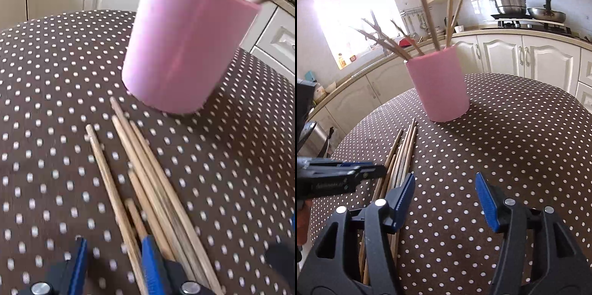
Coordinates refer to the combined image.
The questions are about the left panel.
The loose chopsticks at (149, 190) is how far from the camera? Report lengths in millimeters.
142
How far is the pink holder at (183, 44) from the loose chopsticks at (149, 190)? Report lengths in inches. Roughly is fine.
4
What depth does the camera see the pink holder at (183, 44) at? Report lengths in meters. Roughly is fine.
0.14
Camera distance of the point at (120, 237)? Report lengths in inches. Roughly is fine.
5
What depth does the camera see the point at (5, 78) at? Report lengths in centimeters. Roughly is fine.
17
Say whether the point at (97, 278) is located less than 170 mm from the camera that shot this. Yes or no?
yes
